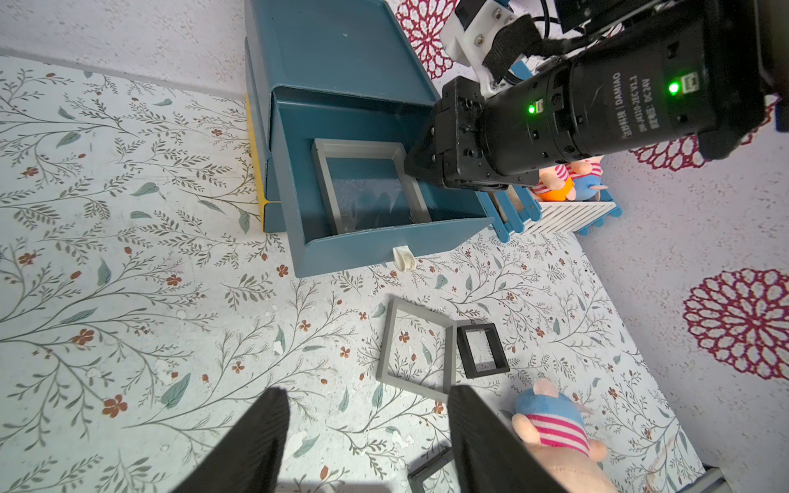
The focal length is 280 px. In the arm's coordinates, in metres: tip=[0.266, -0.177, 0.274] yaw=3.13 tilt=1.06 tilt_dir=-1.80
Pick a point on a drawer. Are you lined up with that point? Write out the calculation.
Drawer: at (385, 243)
Spot straight below the gripper: (289, 417)
Offset right in the picture ≈ 0.038 m
Offset up in the picture ≈ 0.112 m
Picture right, in the arm's axes = (cos(yaw), sin(yaw)) = (cos(3.13), sin(3.13)) = (-1.000, 0.012)
Picture up, in the arm's axes = (-sin(yaw), cos(yaw)) = (-0.012, -1.000)
Move = offset right × picture right + offset up × picture up = 0.038 × (-1.000, 0.012) + 0.112 × (-0.012, -1.000) = (-0.039, -0.112) m
Target = tip + move = (0.266, -0.177) + (-0.039, -0.112) = (0.227, -0.289) m
Length of the move = √((-0.039)² + (-0.112)²) = 0.119 m
Lined up (within 0.02 m)? 0.119 ≥ 0.02, so no
